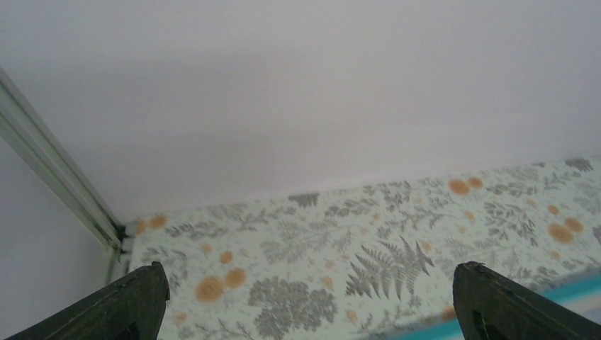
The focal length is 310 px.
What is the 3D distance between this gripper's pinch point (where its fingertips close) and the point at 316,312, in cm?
38.5

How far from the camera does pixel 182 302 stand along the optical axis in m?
0.442

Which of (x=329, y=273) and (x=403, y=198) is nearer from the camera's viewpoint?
(x=329, y=273)

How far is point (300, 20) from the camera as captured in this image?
33.3 centimetres

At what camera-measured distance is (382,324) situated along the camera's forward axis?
431 millimetres

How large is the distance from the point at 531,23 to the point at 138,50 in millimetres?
482

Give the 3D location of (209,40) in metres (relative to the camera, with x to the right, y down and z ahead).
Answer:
(-0.100, -0.139, 0.329)

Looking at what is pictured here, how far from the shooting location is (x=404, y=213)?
560 mm

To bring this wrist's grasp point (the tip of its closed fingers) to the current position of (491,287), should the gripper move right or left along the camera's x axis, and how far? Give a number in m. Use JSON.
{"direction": "right", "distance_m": 0.044}

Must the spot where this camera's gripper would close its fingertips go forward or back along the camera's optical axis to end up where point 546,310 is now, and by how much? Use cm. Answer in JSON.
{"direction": "back", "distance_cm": 3.5}

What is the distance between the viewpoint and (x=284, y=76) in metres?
0.383

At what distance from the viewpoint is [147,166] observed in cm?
45.1

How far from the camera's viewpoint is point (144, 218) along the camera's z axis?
53.3 cm

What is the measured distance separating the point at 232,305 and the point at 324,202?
234 mm

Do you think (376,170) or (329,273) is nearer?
(329,273)

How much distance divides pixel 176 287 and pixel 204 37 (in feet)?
1.159

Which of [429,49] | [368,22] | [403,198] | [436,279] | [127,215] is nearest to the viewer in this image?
[368,22]

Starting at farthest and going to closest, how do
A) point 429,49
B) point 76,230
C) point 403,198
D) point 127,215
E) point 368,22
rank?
point 403,198 > point 127,215 > point 76,230 > point 429,49 > point 368,22

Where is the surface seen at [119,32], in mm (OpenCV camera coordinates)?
(-184, -137, 305)

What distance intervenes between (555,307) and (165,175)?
0.488m

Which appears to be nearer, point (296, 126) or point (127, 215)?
point (296, 126)

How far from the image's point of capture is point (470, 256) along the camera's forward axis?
0.506 metres

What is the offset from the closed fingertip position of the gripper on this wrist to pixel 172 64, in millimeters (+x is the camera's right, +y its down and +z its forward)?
(-147, -151, 247)

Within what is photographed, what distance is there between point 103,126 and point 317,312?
1.254 feet

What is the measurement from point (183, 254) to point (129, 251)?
0.091 meters

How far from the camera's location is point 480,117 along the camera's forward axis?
1.673 ft

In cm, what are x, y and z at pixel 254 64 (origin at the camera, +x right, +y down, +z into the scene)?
(-5.6, -12.3, 36.3)
